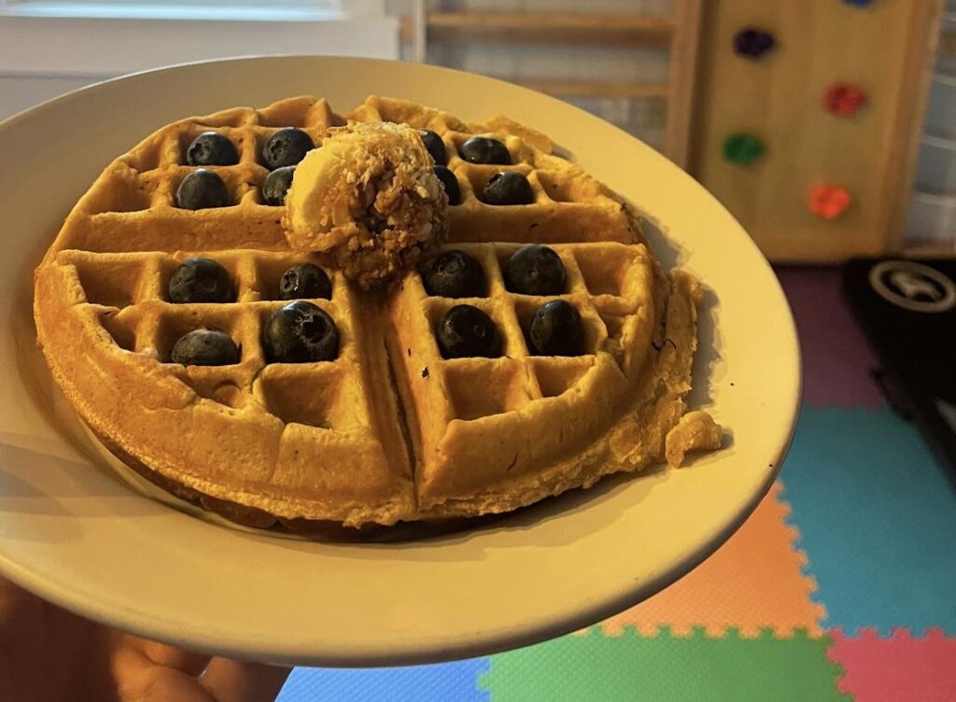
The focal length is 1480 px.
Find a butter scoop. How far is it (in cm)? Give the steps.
Pixel: (367, 202)
Endpoints: (287, 240), (432, 169)
Apparent size = sqrt((432 - 287)^2 + (240 - 169)^2) = 161 px
True size ≈ 4.4 cm
Distance from the camera = focal length * true size / apparent size = 1480 * 4.4 / 161 = 40.4 cm
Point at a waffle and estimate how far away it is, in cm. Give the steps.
Pixel: (388, 341)
Endpoints: (35, 312), (689, 369)
Apparent size = sqrt((689 - 35)^2 + (369 - 312)^2) = 656 px
True size ≈ 17.2 cm
Distance from the camera = focal length * true size / apparent size = 1480 * 17.2 / 656 = 38.8 cm
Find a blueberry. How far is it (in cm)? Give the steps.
Pixel: (301, 335)
Endpoints: (262, 334), (337, 335)
Apparent size = sqrt((337 - 262)^2 + (335 - 334)^2) = 75 px
True size ≈ 2.0 cm
Distance from the camera = focal length * true size / apparent size = 1480 * 2.0 / 75 = 39.5 cm
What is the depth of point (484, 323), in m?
0.399
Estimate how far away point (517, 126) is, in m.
0.489
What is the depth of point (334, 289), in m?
0.409
